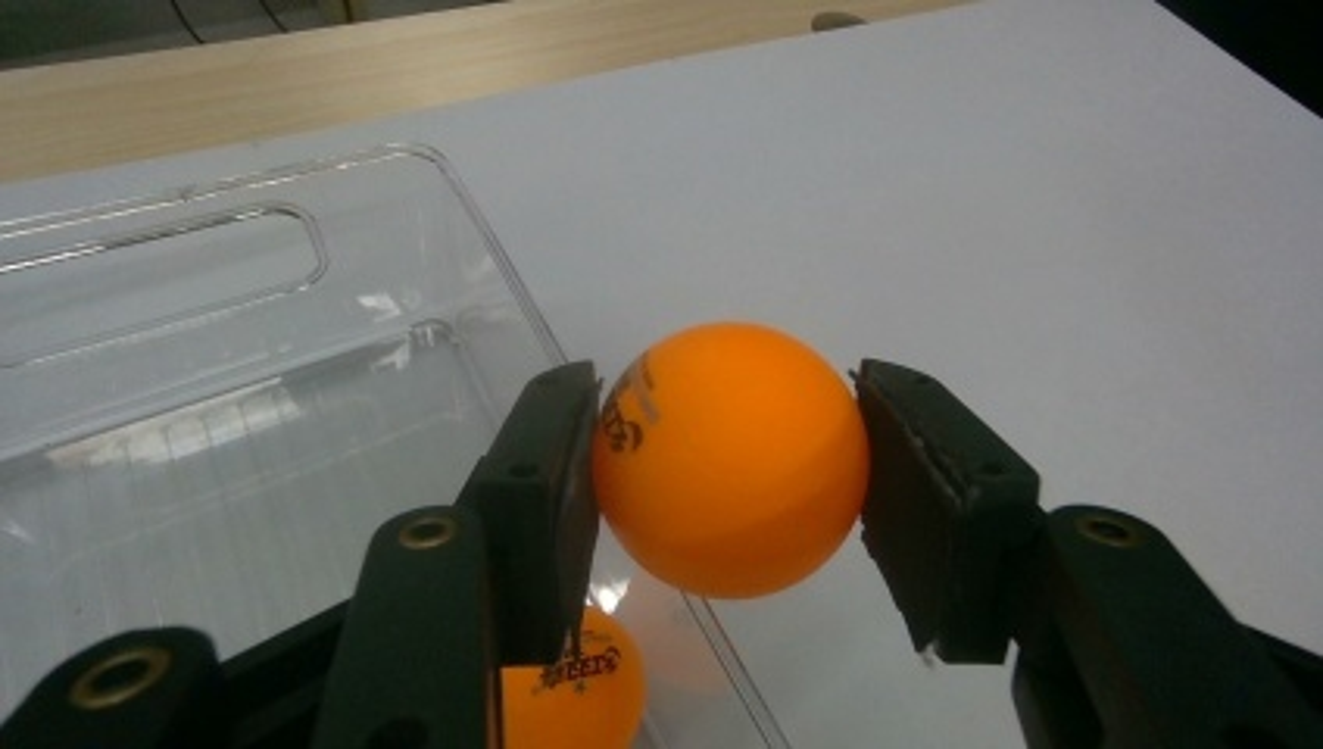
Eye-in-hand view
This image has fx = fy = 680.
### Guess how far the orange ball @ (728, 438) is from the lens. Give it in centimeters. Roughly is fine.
7 cm

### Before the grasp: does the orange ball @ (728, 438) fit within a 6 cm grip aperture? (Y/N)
Y

